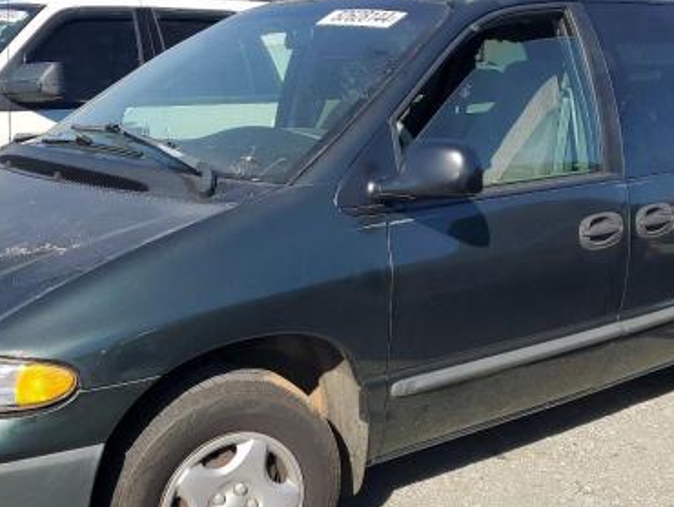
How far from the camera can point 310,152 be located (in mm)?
2875

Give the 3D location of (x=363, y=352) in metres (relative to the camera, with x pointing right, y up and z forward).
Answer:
(0.08, -0.30, 2.81)

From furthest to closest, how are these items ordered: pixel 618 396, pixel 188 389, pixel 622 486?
pixel 618 396 > pixel 622 486 > pixel 188 389

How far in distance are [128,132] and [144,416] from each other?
1.24 m

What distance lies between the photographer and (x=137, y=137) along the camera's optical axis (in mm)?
3238

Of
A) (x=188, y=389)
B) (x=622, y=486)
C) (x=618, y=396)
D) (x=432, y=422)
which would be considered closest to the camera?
(x=188, y=389)

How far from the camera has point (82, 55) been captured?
5656 mm

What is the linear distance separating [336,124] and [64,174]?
94 centimetres

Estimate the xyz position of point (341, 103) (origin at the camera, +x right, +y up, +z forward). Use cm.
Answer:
(1, 48, 304)

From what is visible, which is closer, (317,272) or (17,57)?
(317,272)

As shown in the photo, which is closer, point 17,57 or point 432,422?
point 432,422

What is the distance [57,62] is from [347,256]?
127 inches

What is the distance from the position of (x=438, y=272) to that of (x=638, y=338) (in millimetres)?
1202

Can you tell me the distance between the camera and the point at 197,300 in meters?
2.46

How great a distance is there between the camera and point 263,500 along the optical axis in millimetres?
2670

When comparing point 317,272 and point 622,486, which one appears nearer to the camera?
point 317,272

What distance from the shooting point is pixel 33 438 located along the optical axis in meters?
2.24

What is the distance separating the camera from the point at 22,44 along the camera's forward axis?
542cm

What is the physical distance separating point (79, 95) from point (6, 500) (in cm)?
368

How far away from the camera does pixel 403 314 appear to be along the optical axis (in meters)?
2.87

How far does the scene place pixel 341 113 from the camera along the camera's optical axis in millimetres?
2976

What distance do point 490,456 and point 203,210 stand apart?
72.8 inches

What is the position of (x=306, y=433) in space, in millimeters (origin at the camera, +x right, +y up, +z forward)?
(-88, -523, 2720)
